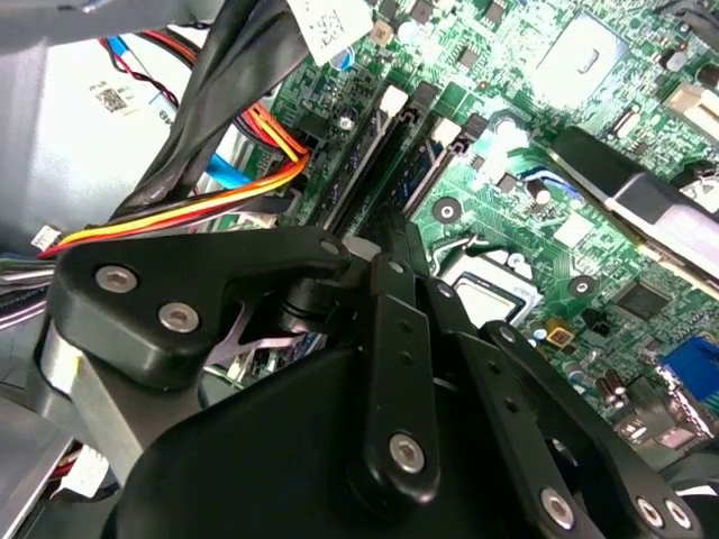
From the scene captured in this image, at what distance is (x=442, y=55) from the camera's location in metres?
0.153

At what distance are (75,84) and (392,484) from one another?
19.7 centimetres

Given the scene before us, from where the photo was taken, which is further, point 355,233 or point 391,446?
point 355,233

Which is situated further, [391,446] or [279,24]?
[279,24]

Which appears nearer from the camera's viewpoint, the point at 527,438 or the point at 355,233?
the point at 527,438

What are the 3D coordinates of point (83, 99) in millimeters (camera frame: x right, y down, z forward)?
(-113, -69, 181)

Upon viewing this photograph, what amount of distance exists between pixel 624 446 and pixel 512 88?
120mm

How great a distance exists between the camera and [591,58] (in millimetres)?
152

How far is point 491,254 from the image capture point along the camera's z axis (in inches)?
7.54

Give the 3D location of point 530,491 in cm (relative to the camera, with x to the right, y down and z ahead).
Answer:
(2.6, 3.4, 6.7)

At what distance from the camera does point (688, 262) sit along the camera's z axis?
0.114 m

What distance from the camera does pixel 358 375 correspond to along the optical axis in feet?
0.271

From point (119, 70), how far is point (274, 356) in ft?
0.459

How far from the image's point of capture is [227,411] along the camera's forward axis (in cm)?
6.6

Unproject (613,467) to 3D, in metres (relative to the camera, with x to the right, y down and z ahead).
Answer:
(0.051, 0.040, 0.088)

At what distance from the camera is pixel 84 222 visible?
0.693 feet

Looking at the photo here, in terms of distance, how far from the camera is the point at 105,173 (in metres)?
0.198

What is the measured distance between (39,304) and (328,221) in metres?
0.102

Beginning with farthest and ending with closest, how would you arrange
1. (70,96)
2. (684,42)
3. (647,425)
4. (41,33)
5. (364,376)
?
(647,425), (70,96), (684,42), (364,376), (41,33)

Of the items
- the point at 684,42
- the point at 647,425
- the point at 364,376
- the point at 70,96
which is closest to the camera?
the point at 364,376

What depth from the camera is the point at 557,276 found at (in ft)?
0.656

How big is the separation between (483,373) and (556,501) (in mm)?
29

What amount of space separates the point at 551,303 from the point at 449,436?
0.146 metres
